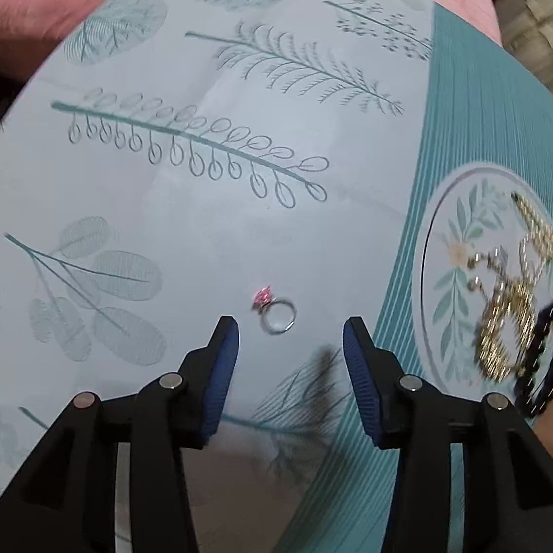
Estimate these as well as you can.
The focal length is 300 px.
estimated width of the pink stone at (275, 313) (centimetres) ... 2.3
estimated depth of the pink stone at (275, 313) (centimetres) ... 14.3
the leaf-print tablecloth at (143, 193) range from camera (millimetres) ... 141
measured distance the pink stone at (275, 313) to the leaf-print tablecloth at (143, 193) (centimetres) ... 9.1
